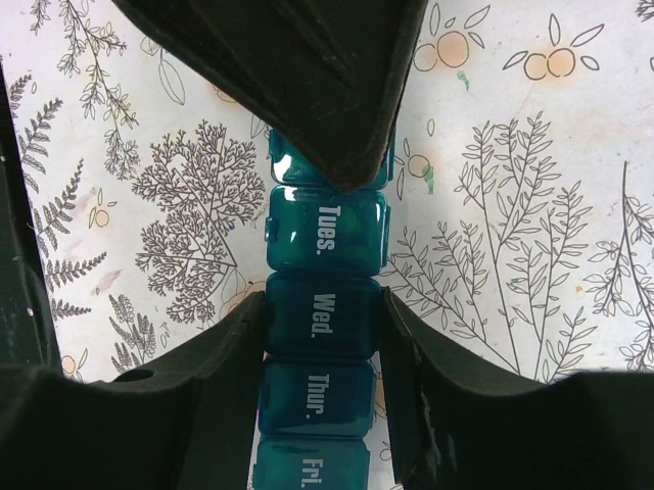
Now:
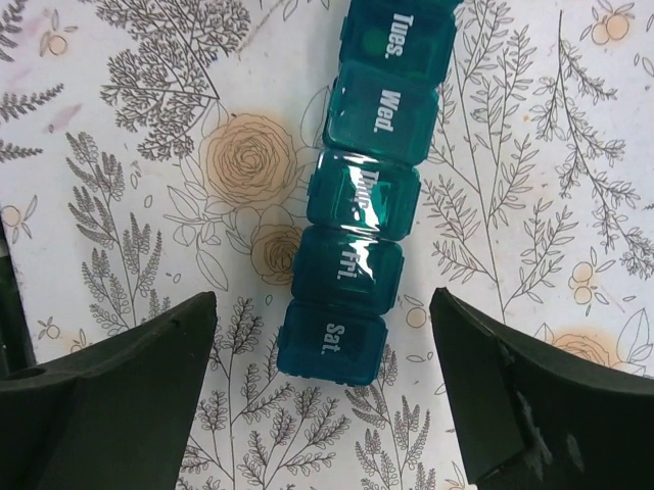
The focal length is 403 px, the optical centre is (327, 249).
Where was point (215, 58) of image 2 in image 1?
[232, 227]
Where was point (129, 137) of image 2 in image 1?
[159, 300]
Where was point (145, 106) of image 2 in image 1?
[172, 272]
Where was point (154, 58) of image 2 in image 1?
[179, 228]
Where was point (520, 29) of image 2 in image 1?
[570, 186]
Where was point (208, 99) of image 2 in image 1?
[227, 266]
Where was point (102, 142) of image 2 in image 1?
[137, 304]
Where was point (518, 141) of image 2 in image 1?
[568, 316]
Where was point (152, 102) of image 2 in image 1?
[178, 269]
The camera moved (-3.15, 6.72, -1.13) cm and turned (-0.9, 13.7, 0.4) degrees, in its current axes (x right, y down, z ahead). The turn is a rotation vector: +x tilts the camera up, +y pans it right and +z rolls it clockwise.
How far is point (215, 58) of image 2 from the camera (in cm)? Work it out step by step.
In image 1: (232, 227)
Lens distortion: small
Without the rotation = (232, 227) rotated by (0.9, -13.7, -0.4) degrees = (122, 219)
Disparity in y = 219 - 58 = 161 px
Pixels from centre = 219 - 249 = -30 px
Depth = (focal length * move down - pixels from centre * move ahead) / disparity = (403 * 6.72 - (-30) * (-1.13)) / 161 = (2708.16 - 33.9) / 161 = 2674.26 / 161 = 16.6 cm
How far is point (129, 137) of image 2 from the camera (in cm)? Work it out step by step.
In image 1: (159, 300)
Lens distortion: small
Without the rotation = (159, 300) rotated by (0.9, -13.7, -0.4) degrees = (32, 302)
Disparity in y = 302 - 137 = 165 px
Pixels from centre = 302 - 249 = 53 px
Depth = (focal length * move down - pixels from centre * move ahead) / disparity = (403 * 6.72 - 53 * (-1.13)) / 165 = (2708.16 - (-59.89)) / 165 = 2768.05 / 165 = 16.8 cm
